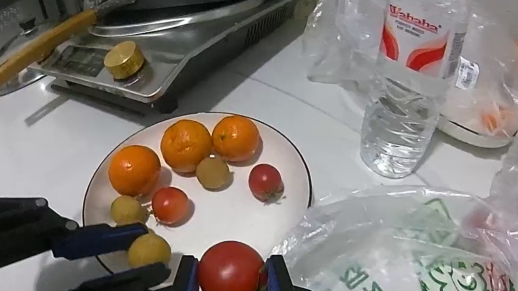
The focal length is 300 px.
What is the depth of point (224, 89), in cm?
36.7
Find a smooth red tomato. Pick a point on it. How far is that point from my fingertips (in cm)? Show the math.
Where the fingertips would meet: pixel (233, 267), depth ~ 12.9 cm
Smooth red tomato: pixel (266, 185), depth ~ 22.4 cm
Forward = object depth - fingertip depth = 22.4 - 12.9 = 9.5 cm
Right of the fingertips ~ 2.5 cm
Down from the fingertips ~ -3.5 cm
Distance = sqrt(forward**2 + right**2 + down**2) = sqrt(9.5**2 + 2.5**2 + (-3.5)**2) = 10.4 cm
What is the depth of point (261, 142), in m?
0.262
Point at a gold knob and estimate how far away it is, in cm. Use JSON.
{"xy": [125, 59], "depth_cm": 25.5}
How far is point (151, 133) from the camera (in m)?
0.274
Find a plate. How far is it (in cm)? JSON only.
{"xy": [225, 214], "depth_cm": 23.3}
